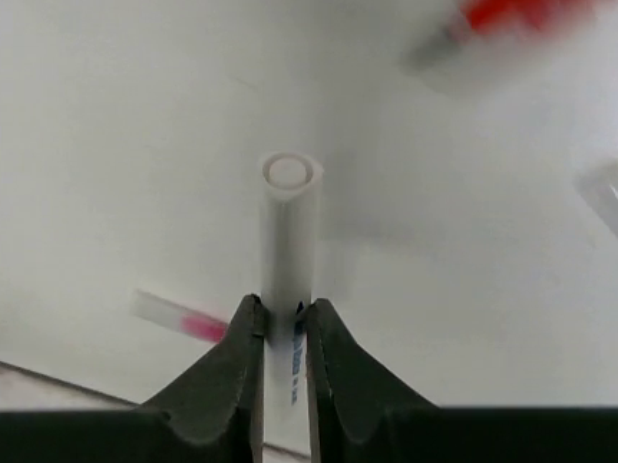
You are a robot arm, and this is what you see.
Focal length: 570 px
<question>how far pixel <198, 88> from pixel <577, 17>
Measure in centimeters. Digits only.</question>
<answer>12.3</answer>
<question>Between pixel <198, 88> and pixel <50, 132>, which is further from where the shot was taken?</question>
<answer>pixel <50, 132></answer>
<question>Could you work out the distance between pixel <210, 413> and pixel <95, 373>? Measure in centimeters. Digits only.</question>
<answer>31.9</answer>
<question>Please give distance of pixel <50, 132> from pixel <201, 373>. Measure in centimeters. Digits only.</question>
<answer>18.8</answer>
